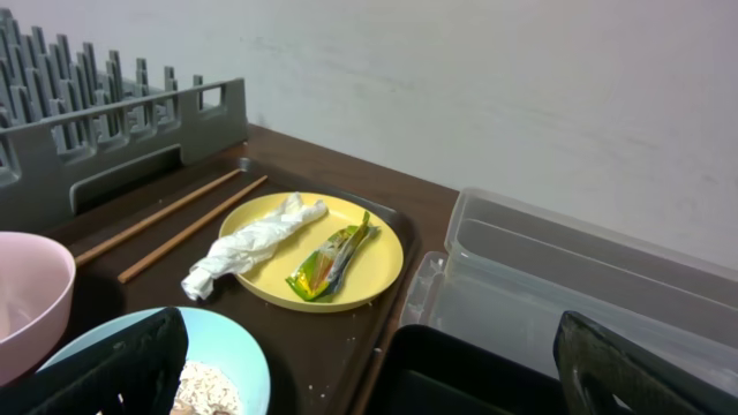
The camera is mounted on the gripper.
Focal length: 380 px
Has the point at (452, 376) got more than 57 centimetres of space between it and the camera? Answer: No
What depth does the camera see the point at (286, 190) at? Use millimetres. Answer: Approximately 497 millimetres.
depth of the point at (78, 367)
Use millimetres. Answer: Approximately 67 millimetres.
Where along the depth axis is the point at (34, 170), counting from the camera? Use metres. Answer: The depth is 0.322 metres.
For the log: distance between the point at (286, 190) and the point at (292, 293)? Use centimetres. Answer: About 19.2 centimetres, straight-line.
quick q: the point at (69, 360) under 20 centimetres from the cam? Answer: Yes
